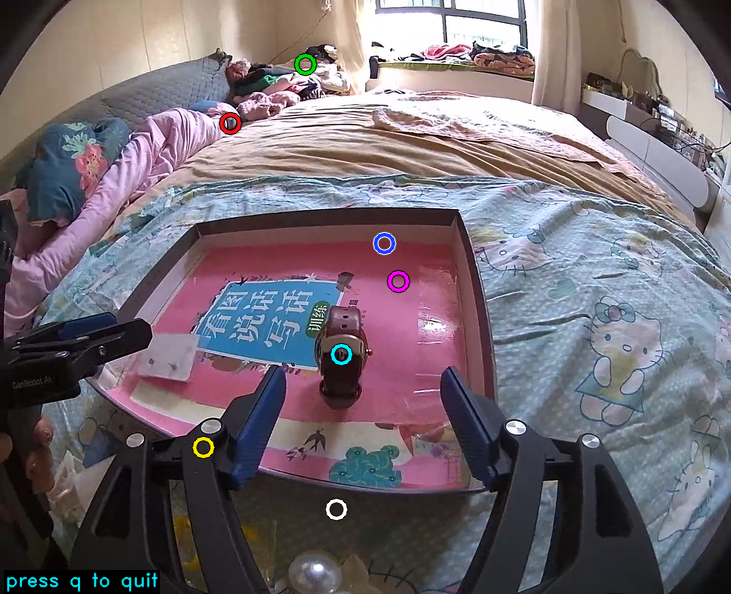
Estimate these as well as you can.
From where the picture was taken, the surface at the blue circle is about 10.6 inches away.
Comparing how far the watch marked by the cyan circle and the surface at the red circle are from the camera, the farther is the surface at the red circle.
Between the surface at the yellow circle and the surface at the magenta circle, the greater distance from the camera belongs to the surface at the magenta circle.
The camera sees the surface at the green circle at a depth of 64.9 inches.
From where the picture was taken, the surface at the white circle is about 4.7 inches away.
